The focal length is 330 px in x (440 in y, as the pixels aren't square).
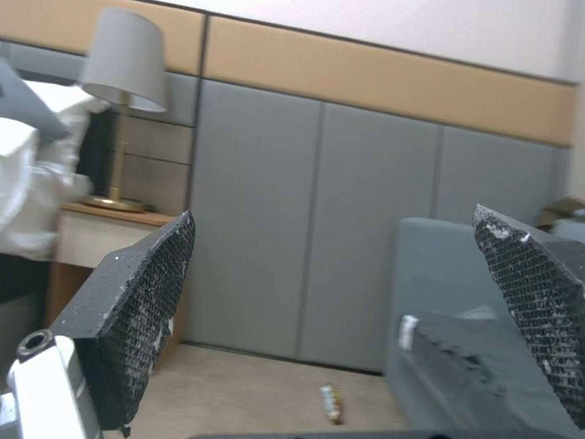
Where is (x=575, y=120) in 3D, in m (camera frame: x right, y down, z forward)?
(1.274, -0.335, 1.440)

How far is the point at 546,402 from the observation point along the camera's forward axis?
22.68 inches

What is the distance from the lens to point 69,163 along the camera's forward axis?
1249mm

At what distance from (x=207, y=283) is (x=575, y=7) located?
6.499 feet

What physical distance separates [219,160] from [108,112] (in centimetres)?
51.1

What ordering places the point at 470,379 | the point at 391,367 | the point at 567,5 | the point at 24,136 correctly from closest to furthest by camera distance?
the point at 470,379 < the point at 24,136 < the point at 391,367 < the point at 567,5

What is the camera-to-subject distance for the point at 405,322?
3.607 feet

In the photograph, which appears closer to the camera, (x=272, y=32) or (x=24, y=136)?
(x=24, y=136)

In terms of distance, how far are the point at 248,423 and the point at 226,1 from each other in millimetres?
1365

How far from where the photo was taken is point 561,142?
144.3cm

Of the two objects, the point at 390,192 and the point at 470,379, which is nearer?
the point at 470,379

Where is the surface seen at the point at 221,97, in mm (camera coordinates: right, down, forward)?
(-322, -414, 1506)

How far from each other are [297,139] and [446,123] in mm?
668

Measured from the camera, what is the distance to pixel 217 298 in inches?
59.90

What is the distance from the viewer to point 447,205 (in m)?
1.450

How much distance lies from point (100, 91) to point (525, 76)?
1.861 meters

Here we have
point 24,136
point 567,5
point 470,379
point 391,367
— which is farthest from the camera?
point 567,5

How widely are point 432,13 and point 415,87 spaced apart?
1.047 feet

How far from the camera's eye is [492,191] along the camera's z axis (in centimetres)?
144.1

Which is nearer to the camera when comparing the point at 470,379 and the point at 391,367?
the point at 470,379

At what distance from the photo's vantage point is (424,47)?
1.535 meters

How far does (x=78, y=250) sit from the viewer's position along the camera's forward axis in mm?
1199

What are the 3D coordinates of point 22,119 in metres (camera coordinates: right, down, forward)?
(-0.862, -0.241, 1.080)
